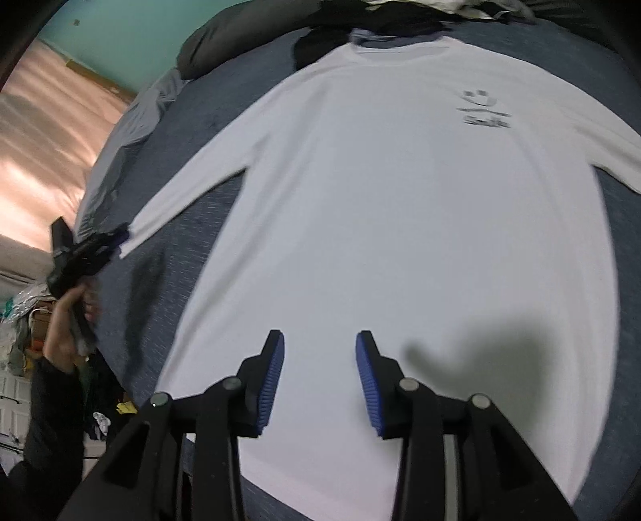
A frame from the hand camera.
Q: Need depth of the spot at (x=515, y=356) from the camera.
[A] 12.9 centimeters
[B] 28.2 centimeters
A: A
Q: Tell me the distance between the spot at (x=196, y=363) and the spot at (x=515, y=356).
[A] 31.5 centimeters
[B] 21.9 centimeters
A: A
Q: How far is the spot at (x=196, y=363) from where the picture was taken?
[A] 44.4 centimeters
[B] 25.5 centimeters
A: B
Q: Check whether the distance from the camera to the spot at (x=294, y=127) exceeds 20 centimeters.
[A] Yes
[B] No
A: A
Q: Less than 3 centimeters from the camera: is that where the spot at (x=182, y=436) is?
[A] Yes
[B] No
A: B
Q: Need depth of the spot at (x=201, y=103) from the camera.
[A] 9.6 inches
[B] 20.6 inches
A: B
